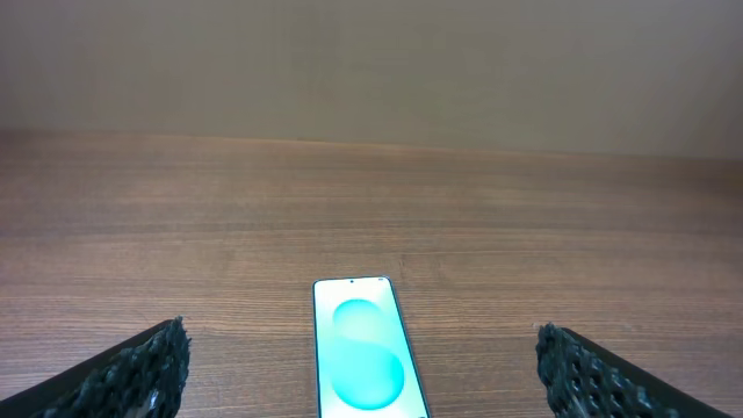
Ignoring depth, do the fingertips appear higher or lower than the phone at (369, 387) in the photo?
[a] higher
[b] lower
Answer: [a]
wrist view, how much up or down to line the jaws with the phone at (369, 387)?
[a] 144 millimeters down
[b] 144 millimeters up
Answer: [a]
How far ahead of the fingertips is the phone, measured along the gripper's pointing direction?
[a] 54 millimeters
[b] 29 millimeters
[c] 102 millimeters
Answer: [c]
